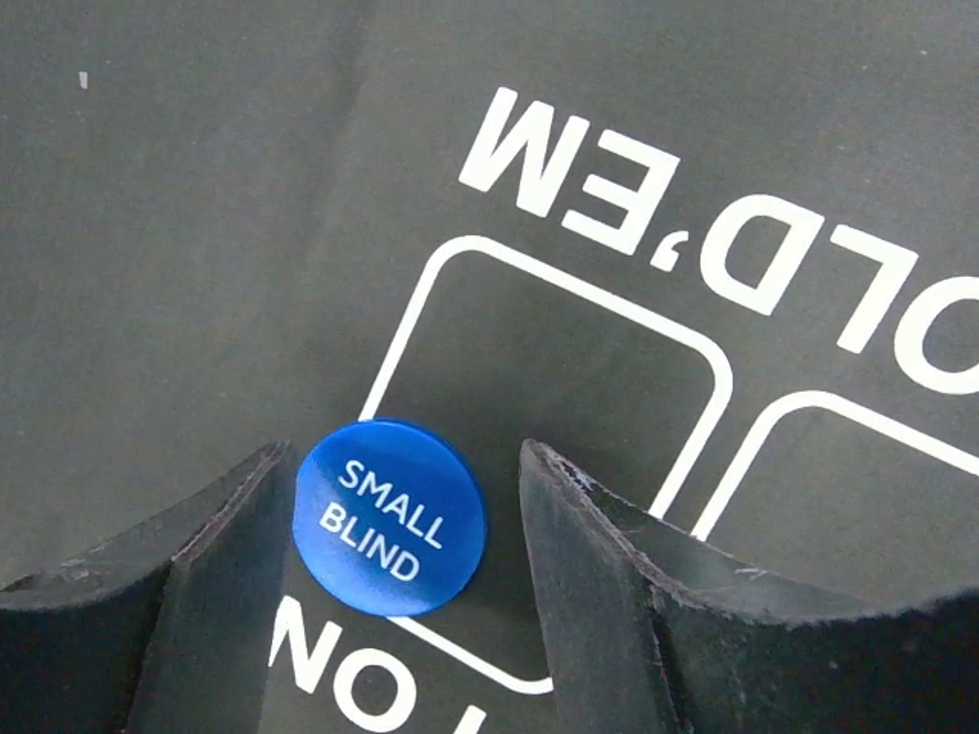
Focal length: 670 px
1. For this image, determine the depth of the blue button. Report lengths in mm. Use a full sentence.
The camera is separated from the blue button by 158 millimeters.
